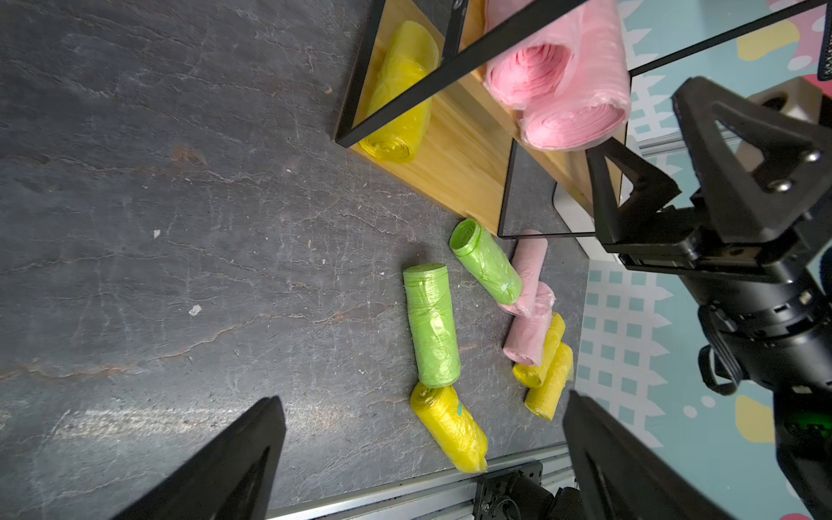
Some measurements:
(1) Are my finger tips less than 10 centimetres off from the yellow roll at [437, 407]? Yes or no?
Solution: no
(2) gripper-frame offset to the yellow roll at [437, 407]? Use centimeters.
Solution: right by 2.1 centimetres / down by 21.2 centimetres / forward by 16.0 centimetres
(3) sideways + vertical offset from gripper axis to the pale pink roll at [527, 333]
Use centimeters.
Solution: right by 17.3 centimetres / down by 23.2 centimetres
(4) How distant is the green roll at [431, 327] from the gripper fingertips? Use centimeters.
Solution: 23.7 centimetres
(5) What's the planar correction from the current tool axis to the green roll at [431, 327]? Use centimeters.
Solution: right by 1.4 centimetres / down by 13.2 centimetres
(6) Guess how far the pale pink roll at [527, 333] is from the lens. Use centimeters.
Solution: 46.7 centimetres
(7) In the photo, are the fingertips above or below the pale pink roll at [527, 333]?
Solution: below
